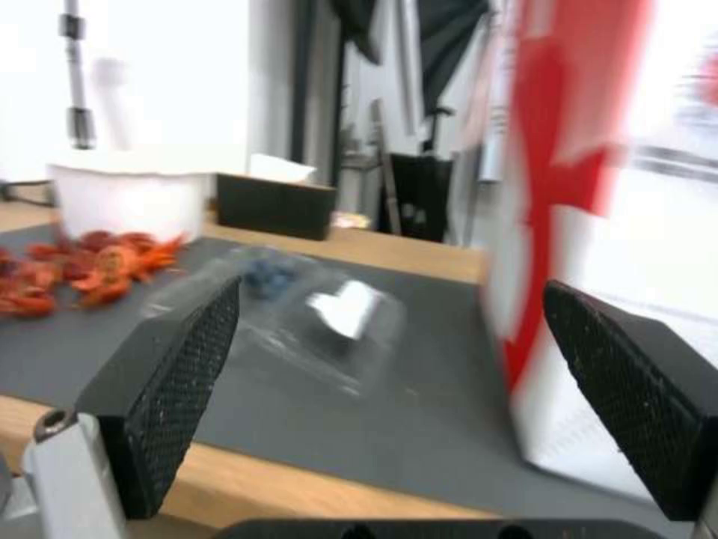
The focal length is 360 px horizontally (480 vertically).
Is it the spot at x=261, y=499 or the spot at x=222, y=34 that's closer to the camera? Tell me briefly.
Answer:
The spot at x=261, y=499 is closer to the camera.
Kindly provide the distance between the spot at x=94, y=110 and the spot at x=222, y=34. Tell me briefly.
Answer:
Roughly 37.4 centimeters.
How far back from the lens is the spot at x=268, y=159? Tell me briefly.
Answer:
74.9 centimeters, roughly.
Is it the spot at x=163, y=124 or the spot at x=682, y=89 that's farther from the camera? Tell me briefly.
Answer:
The spot at x=163, y=124 lies farther out.
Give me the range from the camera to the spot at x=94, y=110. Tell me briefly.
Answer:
Maybe 89.4 centimeters.
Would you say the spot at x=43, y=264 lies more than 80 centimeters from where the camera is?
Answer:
no
